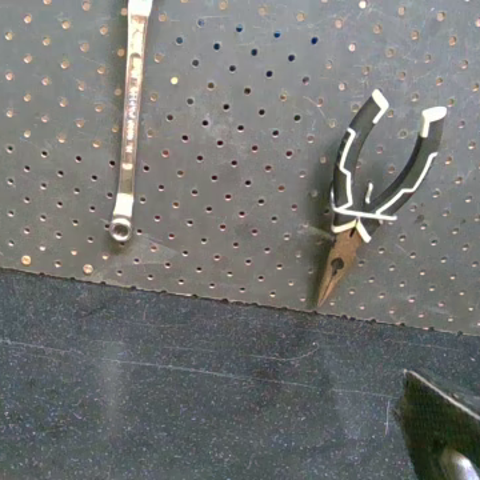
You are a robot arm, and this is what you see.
Is the gripper's aim off the wrench @ x=130, y=120 by no more than 30 mm? Return a boolean.
False
To center the gripper on the pliers @ x=346, y=244, go left or right?
right
How far does the hand have to reach forward to get level with the pliers @ x=346, y=244, in millimetres?
222
